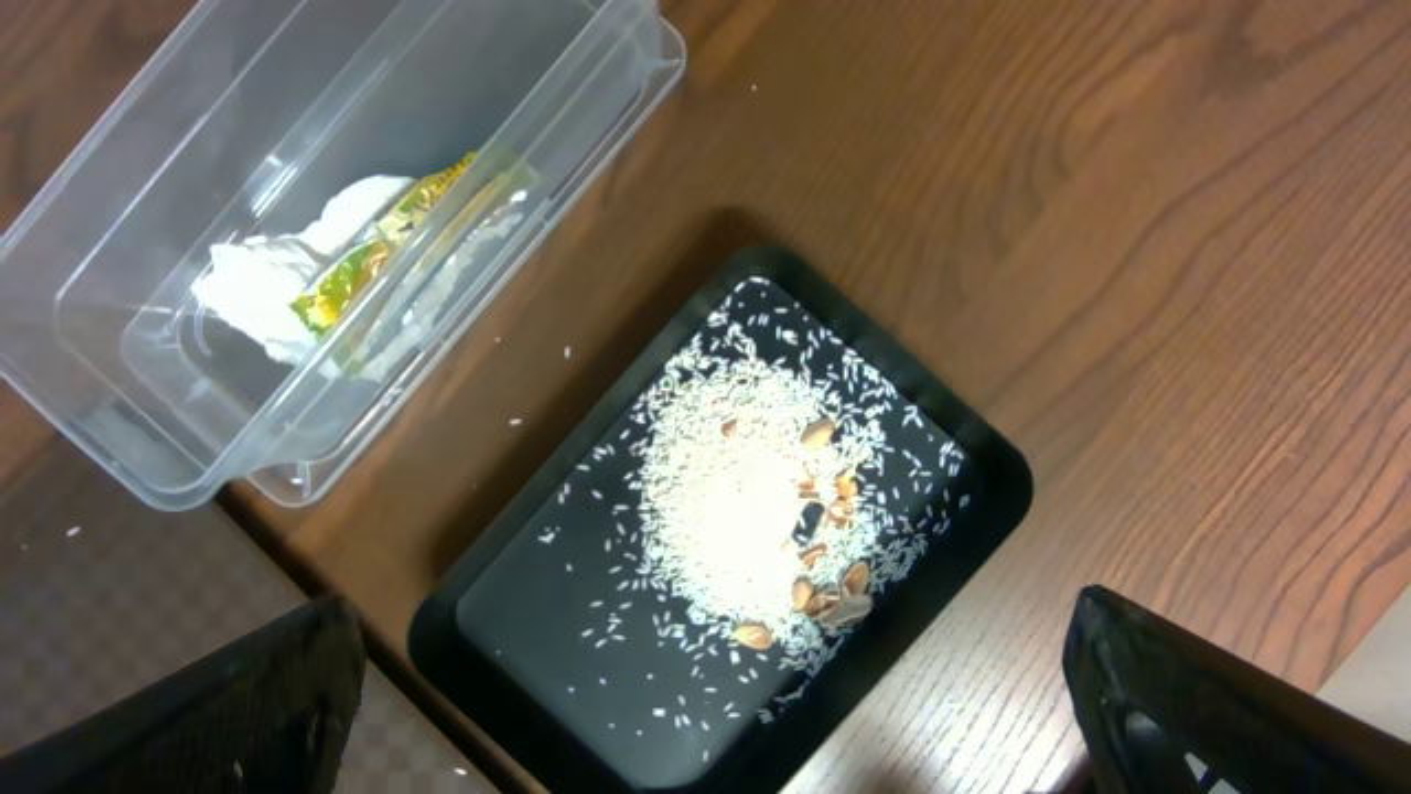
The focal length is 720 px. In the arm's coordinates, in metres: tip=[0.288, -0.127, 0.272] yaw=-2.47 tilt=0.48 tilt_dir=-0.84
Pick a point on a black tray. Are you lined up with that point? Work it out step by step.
Black tray: at (532, 642)
Going straight down, the gripper lands at: (719, 490)
Offset right in the image ≈ -0.100 m
Offset up in the image ≈ -0.082 m
Image right, in the arm's axes = (cos(yaw), sin(yaw)) = (cos(-2.47), sin(-2.47)) = (-0.783, -0.622)
Image up, in the arm's axes = (-sin(yaw), cos(yaw)) = (0.622, -0.783)
Move = offset right · image right + offset up · image up = -0.100 · (-0.783, -0.622) + (-0.082) · (0.622, -0.783) = (0.027, 0.126) m
Target = tip + move = (0.288, -0.127) + (0.027, 0.126) = (0.315, -0.001) m
Length of the move = √(0.027² + 0.126²) = 0.129 m
Lined up (within 0.02 m)? 0.129 ≥ 0.02, so no
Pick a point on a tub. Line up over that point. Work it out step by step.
Tub: at (133, 290)
Going straight down, the gripper lands at: (719, 490)
Offset right in the image ≈ -0.287 m
Offset up in the image ≈ 0.098 m
Image right, in the arm's axes = (cos(yaw), sin(yaw)) = (cos(-2.47), sin(-2.47)) = (-0.783, -0.622)
Image up, in the arm's axes = (-sin(yaw), cos(yaw)) = (0.622, -0.783)
Move = offset right · image right + offset up · image up = -0.287 · (-0.783, -0.622) + 0.098 · (0.622, -0.783) = (0.286, 0.102) m
Target = tip + move = (0.288, -0.127) + (0.286, 0.102) = (0.574, -0.025) m
Length of the move = √(0.286² + 0.102²) = 0.304 m
Lined up already (within 0.02 m)? 0.304 ≥ 0.02, so no
